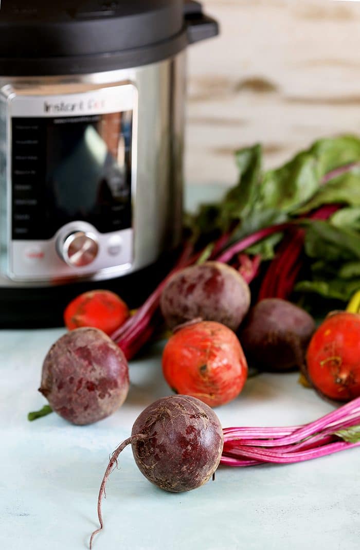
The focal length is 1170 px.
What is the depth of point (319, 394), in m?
0.953
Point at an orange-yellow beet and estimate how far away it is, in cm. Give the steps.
Location: (205, 363)
Endpoints: (171, 336), (240, 390)
Size in pixels = √((240 − 171)² + (390 − 336)²) = 88 px
Real size ≈ 6.9 cm
Distance from the camera = focal length × real size / size in pixels = 1170 × 6.9 / 88 = 91.7 cm
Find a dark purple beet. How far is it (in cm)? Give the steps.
Location: (172, 446)
Endpoints: (90, 541), (214, 413)
Size in pixels = √((214 − 90)² + (541 − 413)²) = 178 px
Real size ≈ 12.4 cm
Distance from the camera = focal length × real size / size in pixels = 1170 × 12.4 / 178 = 81.5 cm
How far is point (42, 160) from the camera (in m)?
0.975
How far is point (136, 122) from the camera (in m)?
1.008
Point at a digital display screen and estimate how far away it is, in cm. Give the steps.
Location: (71, 173)
Endpoints: (13, 214), (131, 131)
Size in pixels = √((131 − 13)² + (214 − 131)²) = 144 px
Real size ≈ 12.3 cm
Distance from the camera = focal length × real size / size in pixels = 1170 × 12.3 / 144 = 99.9 cm
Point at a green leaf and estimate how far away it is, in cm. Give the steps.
Location: (246, 180)
Endpoints: (237, 216), (256, 143)
Size in pixels = √((256 − 237)² + (216 − 143)²) = 75 px
Real size ≈ 7.3 cm
Distance from the camera = focal length × real size / size in pixels = 1170 × 7.3 / 75 = 113.9 cm
